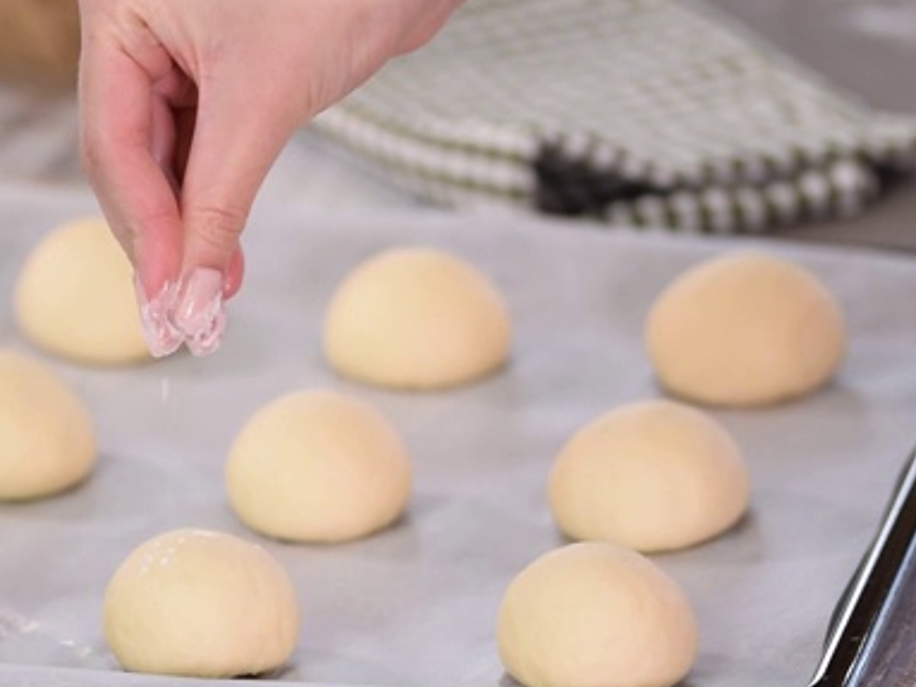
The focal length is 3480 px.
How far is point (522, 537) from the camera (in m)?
1.030
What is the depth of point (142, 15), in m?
0.906
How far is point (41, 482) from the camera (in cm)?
104.7
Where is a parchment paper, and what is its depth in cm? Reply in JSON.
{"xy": [364, 587], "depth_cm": 100.2}
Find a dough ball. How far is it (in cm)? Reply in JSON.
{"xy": [744, 331], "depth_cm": 109.3}
